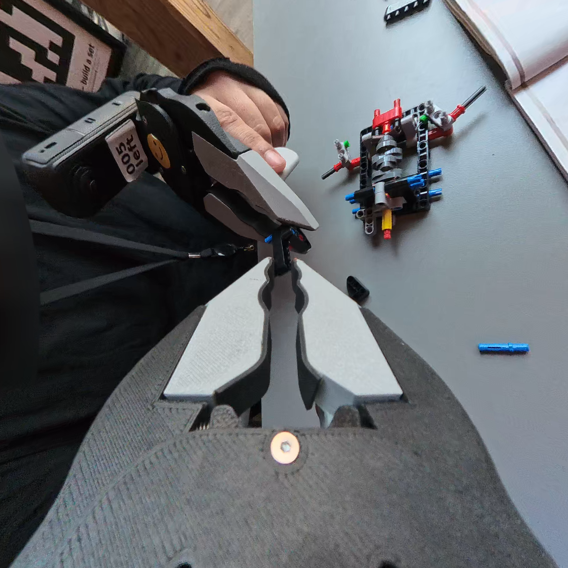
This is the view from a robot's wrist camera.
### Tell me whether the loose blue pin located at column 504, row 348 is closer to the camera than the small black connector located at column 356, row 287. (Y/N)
Y

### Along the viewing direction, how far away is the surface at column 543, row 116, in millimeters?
approx. 151 mm

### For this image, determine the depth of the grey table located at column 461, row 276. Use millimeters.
approx. 174 mm

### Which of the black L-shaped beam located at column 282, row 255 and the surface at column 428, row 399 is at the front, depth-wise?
the surface at column 428, row 399

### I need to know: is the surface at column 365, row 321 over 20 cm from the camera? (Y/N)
N

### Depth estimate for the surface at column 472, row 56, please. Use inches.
approx. 7.2 in

